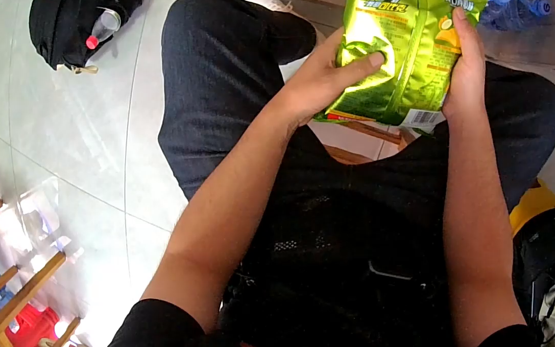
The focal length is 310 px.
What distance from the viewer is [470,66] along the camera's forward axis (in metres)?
0.261

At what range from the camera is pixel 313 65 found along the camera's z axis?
313mm

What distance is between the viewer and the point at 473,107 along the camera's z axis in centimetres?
28.4

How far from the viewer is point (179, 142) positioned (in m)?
0.379

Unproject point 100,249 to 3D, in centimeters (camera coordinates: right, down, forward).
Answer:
(-77.7, 35.9, 119.2)

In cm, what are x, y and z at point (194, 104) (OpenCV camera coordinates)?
(-10.0, -7.8, 35.7)

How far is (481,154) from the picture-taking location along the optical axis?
0.294m

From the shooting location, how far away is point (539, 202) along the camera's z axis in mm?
711

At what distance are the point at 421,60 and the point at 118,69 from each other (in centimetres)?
90.8

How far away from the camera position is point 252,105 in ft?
1.197

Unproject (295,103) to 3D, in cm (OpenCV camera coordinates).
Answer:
(1.8, -7.2, 31.6)

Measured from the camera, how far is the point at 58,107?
2.875 ft

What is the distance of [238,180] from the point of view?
330 millimetres
